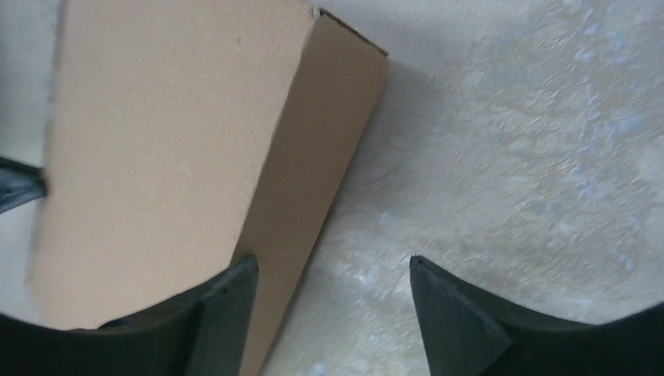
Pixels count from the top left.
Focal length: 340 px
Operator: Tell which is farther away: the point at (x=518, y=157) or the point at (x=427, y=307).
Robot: The point at (x=518, y=157).
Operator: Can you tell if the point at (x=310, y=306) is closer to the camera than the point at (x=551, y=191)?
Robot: No.
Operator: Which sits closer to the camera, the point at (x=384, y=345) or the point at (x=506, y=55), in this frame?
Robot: The point at (x=506, y=55).
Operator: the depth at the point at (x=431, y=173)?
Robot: 174 millimetres.
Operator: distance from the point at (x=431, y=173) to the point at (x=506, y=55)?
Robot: 64 millimetres.
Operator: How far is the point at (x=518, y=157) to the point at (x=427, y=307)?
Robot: 88 millimetres.
